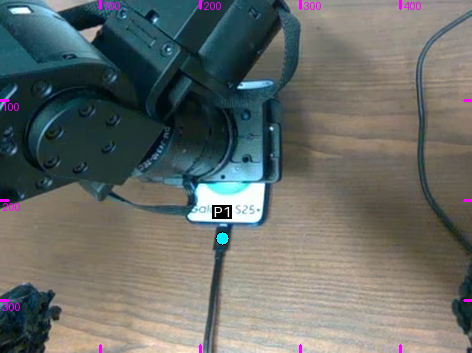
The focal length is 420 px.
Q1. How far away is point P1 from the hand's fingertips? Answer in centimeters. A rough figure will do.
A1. Roughly 28 centimeters

